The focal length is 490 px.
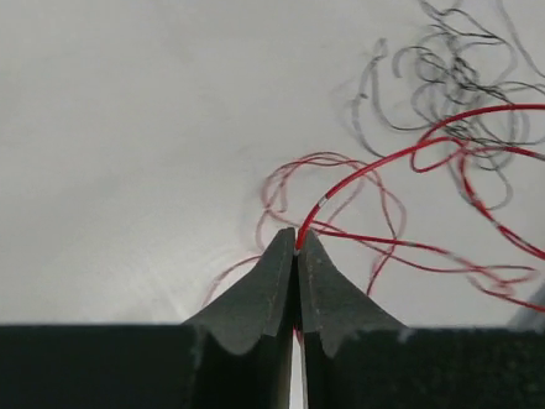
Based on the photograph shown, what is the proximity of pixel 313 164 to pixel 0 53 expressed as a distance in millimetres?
233

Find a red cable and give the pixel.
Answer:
[483, 111]

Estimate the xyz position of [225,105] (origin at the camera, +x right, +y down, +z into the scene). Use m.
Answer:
(-0.036, -0.077, 0.376)

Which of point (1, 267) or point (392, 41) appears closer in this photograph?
point (1, 267)

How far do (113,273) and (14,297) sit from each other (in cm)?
5.6

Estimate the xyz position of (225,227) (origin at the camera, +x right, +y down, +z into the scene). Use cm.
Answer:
(-3.3, 1.6, 34.9)

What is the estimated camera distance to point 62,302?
0.30 m

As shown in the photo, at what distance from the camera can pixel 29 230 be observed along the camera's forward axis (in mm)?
305

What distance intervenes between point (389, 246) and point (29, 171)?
268 millimetres

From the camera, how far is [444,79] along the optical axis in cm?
46.8

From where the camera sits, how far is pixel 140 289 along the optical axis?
31.8 cm

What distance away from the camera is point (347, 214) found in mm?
387

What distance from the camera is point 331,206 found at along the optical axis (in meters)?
0.38

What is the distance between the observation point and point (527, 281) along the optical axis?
435 mm

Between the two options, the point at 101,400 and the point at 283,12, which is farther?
the point at 283,12

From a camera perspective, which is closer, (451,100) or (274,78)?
(274,78)

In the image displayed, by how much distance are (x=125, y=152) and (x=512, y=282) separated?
0.35 m

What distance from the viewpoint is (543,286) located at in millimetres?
440
